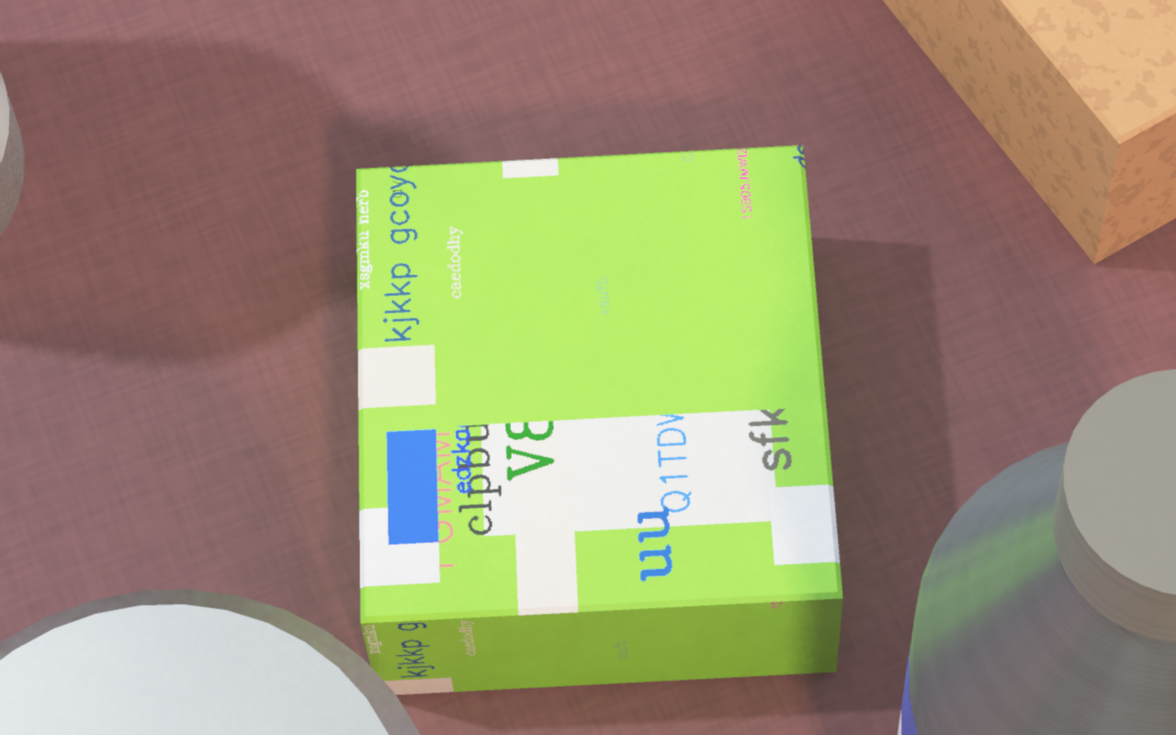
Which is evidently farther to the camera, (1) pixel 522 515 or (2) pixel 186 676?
(1) pixel 522 515

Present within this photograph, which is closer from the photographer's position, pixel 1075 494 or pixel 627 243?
pixel 1075 494

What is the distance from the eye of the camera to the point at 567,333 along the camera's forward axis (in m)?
0.530

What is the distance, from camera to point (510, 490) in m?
0.517

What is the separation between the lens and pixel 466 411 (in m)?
0.524

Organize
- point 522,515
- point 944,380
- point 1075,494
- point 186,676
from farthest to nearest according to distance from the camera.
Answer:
1. point 944,380
2. point 522,515
3. point 186,676
4. point 1075,494

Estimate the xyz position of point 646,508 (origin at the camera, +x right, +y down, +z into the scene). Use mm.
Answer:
(9, 22, 515)

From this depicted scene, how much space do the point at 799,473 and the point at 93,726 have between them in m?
0.144

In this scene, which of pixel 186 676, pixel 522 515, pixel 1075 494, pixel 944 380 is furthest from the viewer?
pixel 944 380

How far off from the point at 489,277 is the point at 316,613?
0.208ft

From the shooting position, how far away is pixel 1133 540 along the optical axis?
378mm

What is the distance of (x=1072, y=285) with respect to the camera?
567 mm

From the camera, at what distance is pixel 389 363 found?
20.82 inches

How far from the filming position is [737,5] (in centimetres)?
59.8

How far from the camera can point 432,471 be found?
0.519 m

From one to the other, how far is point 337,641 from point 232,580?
125 mm

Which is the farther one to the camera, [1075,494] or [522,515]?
[522,515]

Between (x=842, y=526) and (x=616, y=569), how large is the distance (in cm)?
5.3

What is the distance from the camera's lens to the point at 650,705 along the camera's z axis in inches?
20.95

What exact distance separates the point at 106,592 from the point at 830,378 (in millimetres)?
129

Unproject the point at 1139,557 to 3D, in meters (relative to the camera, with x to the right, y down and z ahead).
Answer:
(0.064, 0.022, 0.377)

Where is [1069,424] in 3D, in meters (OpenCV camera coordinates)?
(0.082, 0.010, 0.554)

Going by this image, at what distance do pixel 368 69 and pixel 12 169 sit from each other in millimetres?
67
